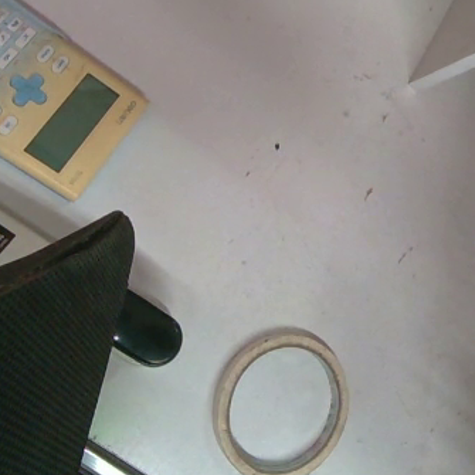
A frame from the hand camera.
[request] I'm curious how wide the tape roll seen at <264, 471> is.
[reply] ~0.095 meters
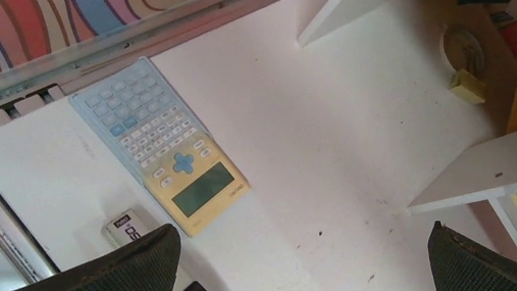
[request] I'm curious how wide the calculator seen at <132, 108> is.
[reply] ~0.080 meters
